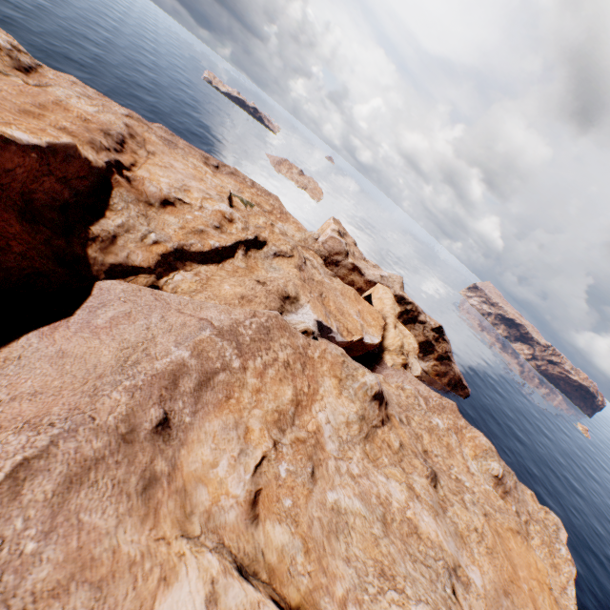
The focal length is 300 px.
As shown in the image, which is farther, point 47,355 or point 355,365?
point 355,365

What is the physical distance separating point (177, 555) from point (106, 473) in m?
4.25

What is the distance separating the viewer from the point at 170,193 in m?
33.2

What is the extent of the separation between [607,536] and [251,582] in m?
101

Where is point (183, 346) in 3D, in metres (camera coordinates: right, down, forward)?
(-7.32, 2.50, 18.36)

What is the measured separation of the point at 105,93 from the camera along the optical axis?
66.9 meters

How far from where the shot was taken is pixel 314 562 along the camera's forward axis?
15.5 m

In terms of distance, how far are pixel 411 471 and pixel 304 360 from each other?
42.9 feet

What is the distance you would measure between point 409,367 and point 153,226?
4479 centimetres

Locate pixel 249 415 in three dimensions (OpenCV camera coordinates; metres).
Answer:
(-3.47, 6.85, 18.98)

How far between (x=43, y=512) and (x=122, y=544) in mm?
2853

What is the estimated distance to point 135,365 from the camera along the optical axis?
16.4 m

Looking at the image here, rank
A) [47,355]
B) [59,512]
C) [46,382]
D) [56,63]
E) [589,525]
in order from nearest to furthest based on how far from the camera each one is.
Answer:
[59,512] < [46,382] < [47,355] < [56,63] < [589,525]

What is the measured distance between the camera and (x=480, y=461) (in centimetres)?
4128

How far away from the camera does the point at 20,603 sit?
28.5 feet

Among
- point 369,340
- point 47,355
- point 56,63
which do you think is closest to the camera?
point 47,355

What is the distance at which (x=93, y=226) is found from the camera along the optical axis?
22.8 metres

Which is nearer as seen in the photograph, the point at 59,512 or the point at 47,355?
the point at 59,512

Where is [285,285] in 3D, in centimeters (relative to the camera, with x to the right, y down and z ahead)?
(-205, -205, 3200)

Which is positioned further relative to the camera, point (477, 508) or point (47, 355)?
point (477, 508)

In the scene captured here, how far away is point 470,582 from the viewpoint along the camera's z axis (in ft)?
66.2

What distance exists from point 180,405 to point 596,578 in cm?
8146

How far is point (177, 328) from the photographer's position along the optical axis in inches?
792
